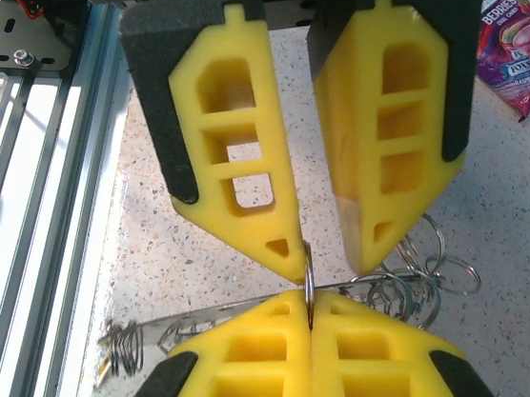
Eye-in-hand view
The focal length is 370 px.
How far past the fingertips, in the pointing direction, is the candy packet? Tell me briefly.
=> Around 12.6 in forward.
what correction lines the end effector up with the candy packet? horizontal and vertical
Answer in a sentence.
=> Move the gripper 8.7 in right and 0.6 in up.
